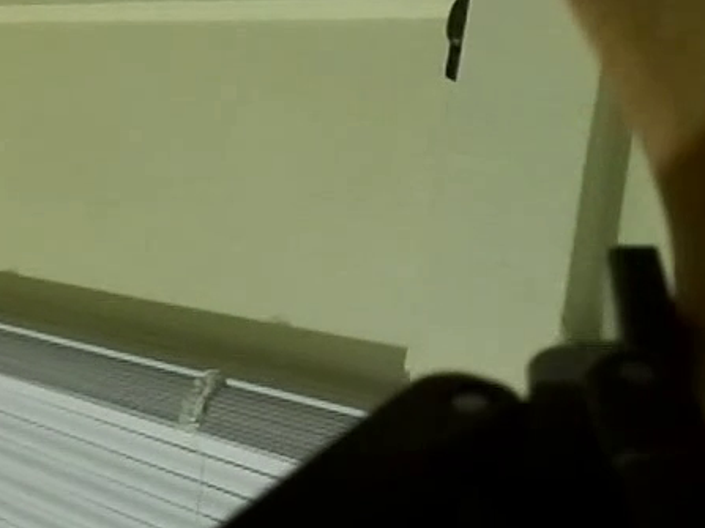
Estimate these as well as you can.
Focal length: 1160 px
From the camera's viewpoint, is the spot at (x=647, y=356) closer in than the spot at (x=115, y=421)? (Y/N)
Y
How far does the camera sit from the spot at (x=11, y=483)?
about 39.8 in
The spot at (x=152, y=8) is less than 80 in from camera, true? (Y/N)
Y
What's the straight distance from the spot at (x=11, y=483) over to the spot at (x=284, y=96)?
about 15.8 in
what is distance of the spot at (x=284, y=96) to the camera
about 34.5 in
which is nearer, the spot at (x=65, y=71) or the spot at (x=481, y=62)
the spot at (x=481, y=62)
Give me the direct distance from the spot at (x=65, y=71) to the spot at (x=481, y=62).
about 23.9 in
